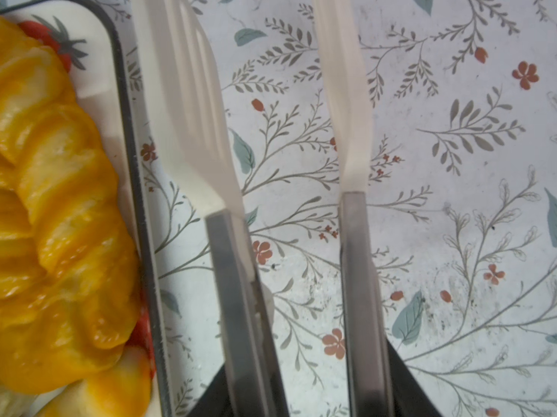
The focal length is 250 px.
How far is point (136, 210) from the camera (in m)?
0.165
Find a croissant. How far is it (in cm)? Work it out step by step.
Position in the image: (47, 263)
Edge pixels: (47, 46), (47, 391)
Size in the image = 391 − 46 = 345 px
Physical size ≈ 19.7 cm
Depth = focal length × physical size / size in the image = 250 × 19.7 / 345 = 14.3 cm
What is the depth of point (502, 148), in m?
0.166
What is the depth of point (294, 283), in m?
0.170
